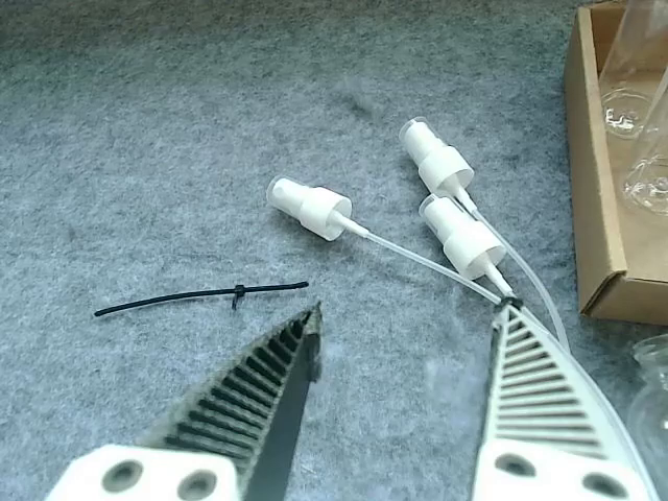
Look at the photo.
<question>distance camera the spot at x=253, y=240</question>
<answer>About 0.247 m.</answer>
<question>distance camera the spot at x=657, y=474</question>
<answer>About 0.164 m.</answer>
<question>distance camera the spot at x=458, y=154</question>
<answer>About 0.229 m.</answer>
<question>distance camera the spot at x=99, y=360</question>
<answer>About 0.227 m.</answer>
